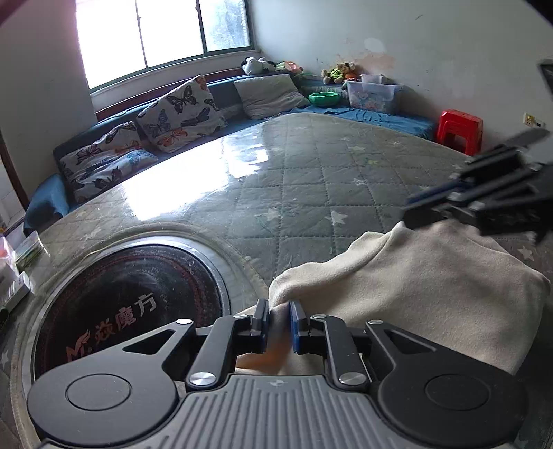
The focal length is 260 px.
Query: Distance of the table @ (293,179) relative to the cream garment @ (414,286)? Roughly is fine.
Result: 238 mm
Query: Tell me how far into the scene the cream garment @ (414,286) sits, measured from the camera. Roughly is fine.
Result: 152 mm
Query: Do you think the spot at (236,84) or the table @ (293,179) is closer to the camera?
Result: The table @ (293,179)
Query: From this vantage point, how far off is the spot at (363,183)? Roughly is fine.
Result: 324 mm
